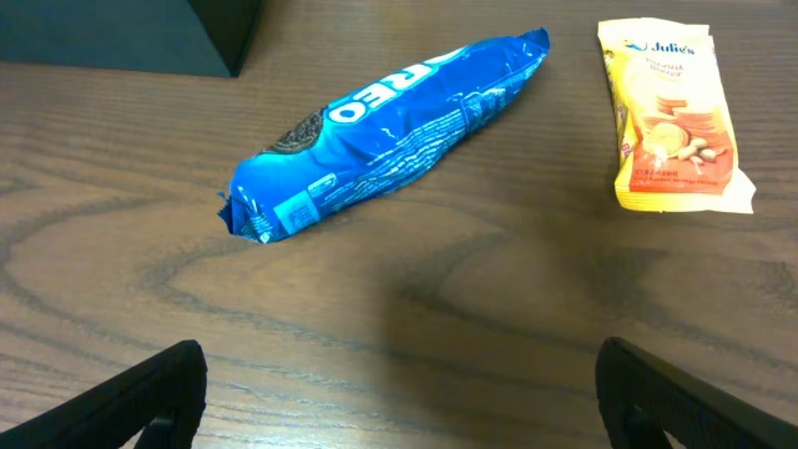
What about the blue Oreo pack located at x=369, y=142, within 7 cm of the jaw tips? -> No.
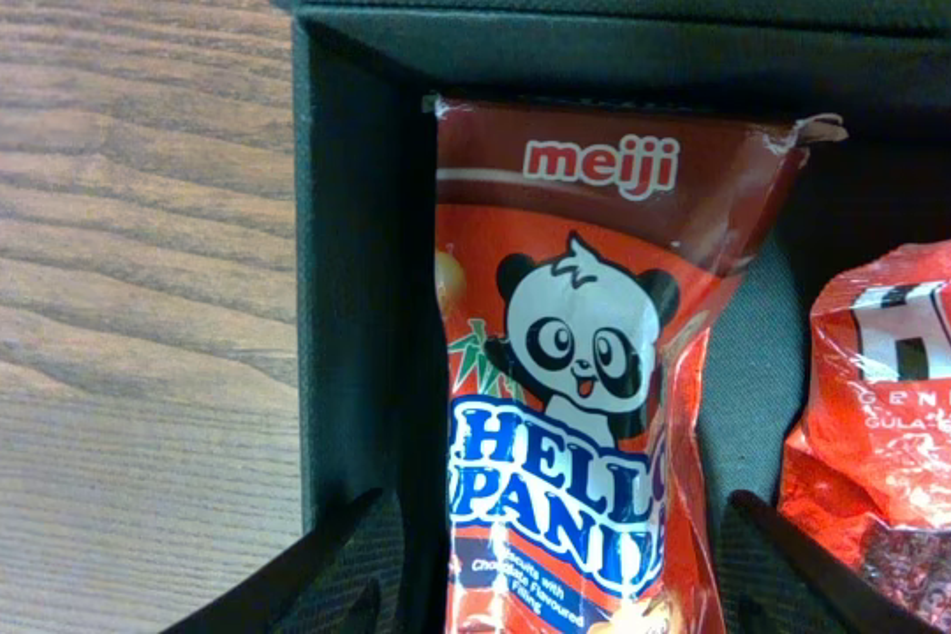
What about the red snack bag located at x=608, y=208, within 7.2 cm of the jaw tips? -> Yes.
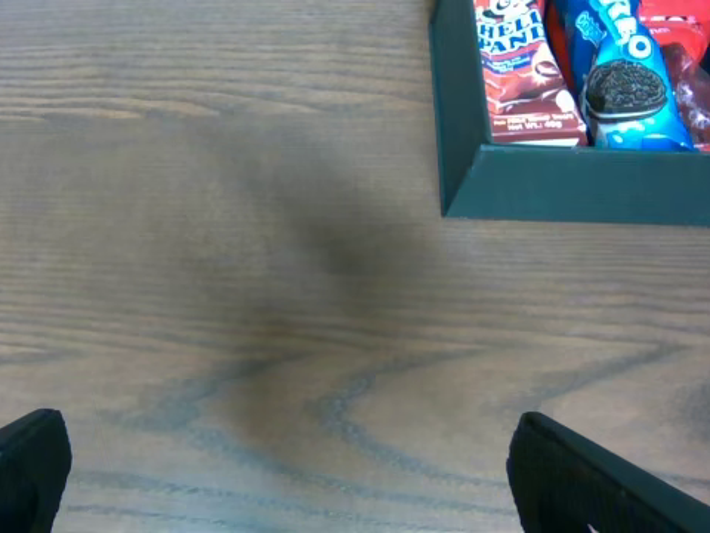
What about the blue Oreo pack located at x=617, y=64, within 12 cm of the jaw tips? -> No.
